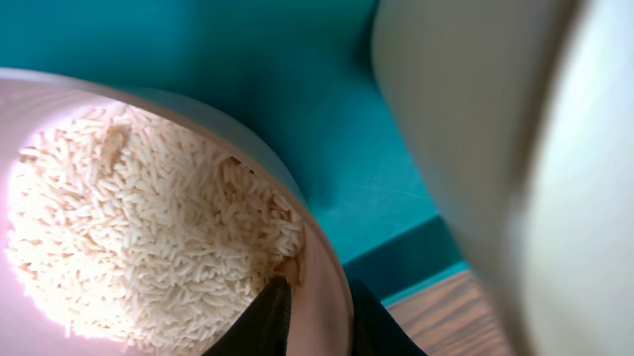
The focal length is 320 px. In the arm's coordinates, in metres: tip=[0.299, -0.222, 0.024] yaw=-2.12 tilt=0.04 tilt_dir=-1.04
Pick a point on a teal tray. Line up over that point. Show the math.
Teal tray: at (267, 58)
Going straight down, the gripper lands at: (314, 292)
Error right in the image: about -0.014 m
Error up in the image: about 0.064 m
Image right, in the arm's axes = (cos(yaw), sin(yaw)) = (cos(-2.12), sin(-2.12)) = (-0.522, -0.853)
Image up, in the arm's axes = (-sin(yaw), cos(yaw)) = (0.853, -0.522)
Move = error right * image right + error up * image up = -0.014 * (-0.522, -0.853) + 0.064 * (0.853, -0.522) = (0.062, -0.021) m
Target = tip + move = (0.299, -0.222) + (0.062, -0.021) = (0.361, -0.243) m
Distance to move = sqrt(0.062^2 + (-0.021)^2) = 0.065 m
Lined up before the move (within 0.02 m)? 0.065 >= 0.02, so no
